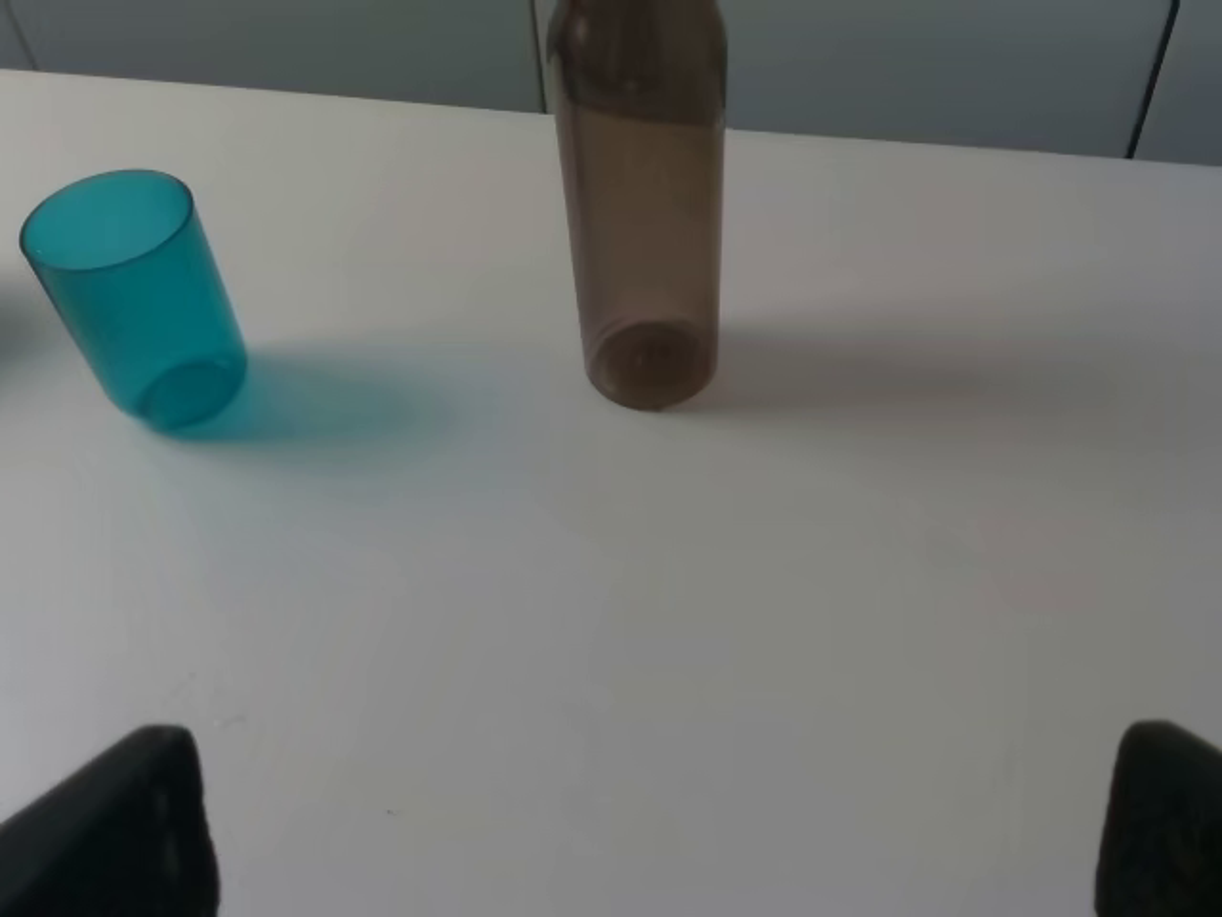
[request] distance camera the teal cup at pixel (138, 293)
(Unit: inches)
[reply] about 18.2 inches
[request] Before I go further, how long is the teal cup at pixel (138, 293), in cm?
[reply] about 11.2 centimetres
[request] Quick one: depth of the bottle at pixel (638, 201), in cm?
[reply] about 42.9 centimetres
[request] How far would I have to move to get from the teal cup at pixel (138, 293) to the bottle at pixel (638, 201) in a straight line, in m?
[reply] about 0.201 metres
